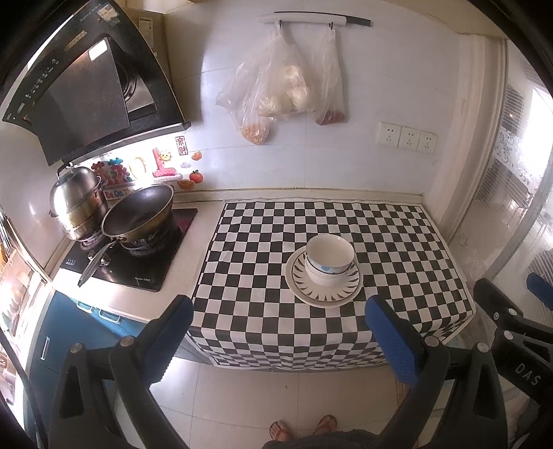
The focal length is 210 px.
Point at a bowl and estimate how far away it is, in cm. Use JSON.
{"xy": [331, 255], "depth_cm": 50.9}
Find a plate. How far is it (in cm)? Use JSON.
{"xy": [315, 295], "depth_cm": 52.1}
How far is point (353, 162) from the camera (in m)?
0.766
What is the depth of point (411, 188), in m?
0.815
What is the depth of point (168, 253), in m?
0.674
